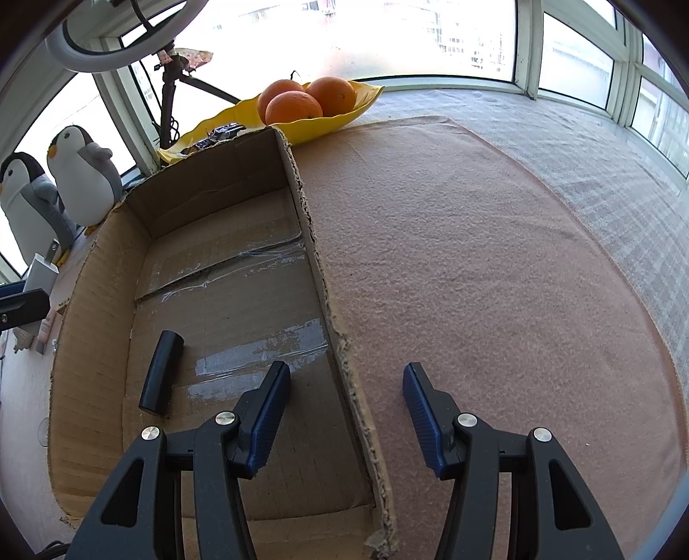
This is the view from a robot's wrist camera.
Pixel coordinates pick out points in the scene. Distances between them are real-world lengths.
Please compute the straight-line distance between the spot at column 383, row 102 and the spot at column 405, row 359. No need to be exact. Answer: 0.42 m
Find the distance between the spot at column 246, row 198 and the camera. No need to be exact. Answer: 0.22 m
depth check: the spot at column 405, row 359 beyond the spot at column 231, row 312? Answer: nope
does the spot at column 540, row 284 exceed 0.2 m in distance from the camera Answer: nope
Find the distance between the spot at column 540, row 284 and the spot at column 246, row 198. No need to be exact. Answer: 0.25 m
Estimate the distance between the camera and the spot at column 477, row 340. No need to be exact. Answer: 0.13 m
